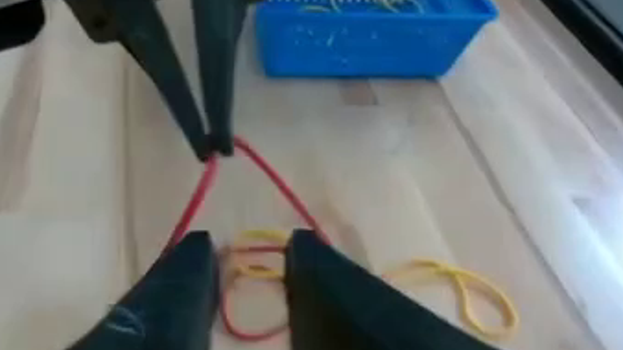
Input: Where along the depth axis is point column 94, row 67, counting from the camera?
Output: About 38.5 cm.
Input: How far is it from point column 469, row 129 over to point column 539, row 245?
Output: approx 9.1 cm
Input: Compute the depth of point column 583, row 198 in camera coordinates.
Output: Approximately 37.7 cm.
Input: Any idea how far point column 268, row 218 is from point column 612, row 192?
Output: It's about 20.7 cm.
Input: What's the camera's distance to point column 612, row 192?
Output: Its depth is about 38.6 cm.
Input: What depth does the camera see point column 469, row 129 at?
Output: Around 40.3 cm.
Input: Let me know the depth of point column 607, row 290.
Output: 33.2 cm from the camera.
